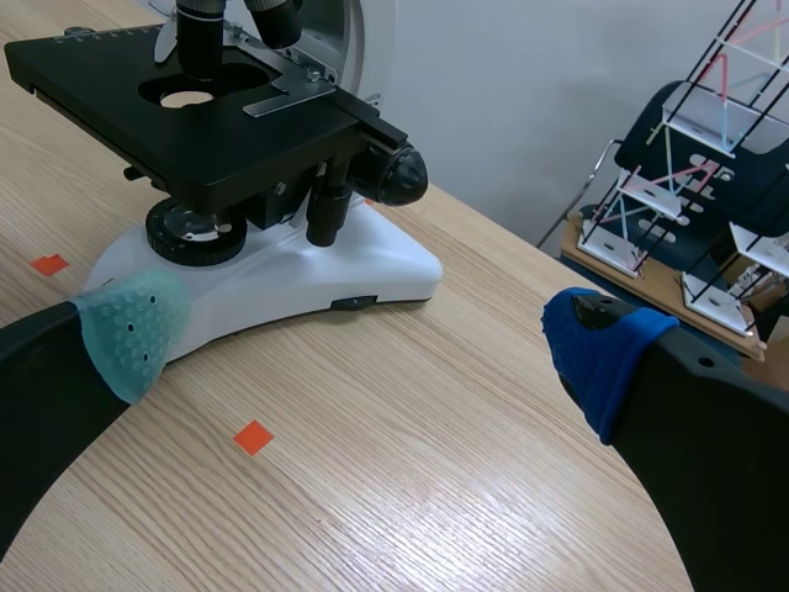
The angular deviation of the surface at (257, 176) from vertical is 8 degrees.
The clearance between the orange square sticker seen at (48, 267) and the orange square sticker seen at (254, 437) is 196 millimeters.
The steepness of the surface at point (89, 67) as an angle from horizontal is 2 degrees.
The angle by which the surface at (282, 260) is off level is 32 degrees.
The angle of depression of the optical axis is 43 degrees.
